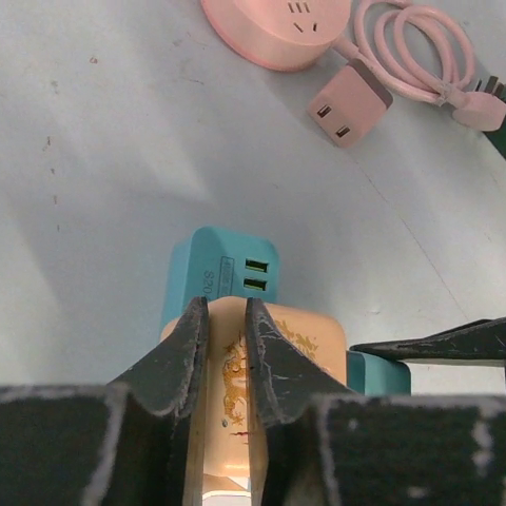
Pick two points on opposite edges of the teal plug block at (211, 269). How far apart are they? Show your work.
Real size ≈ 5.7 cm
Endpoints: (167, 280), (277, 255)
Size in pixels = √((277 - 167)² + (280 - 255)²) = 113 px
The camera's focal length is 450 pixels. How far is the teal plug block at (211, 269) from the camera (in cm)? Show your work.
Depth = focal length × real size / size in pixels = 450 × 5.7 / 113 = 22.7 cm
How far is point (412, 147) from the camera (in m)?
0.340
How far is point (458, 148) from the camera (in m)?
0.361
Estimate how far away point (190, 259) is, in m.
0.213
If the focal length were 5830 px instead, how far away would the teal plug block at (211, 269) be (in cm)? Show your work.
Depth = focal length × real size / size in pixels = 5830 × 5.7 / 113 = 294.1 cm
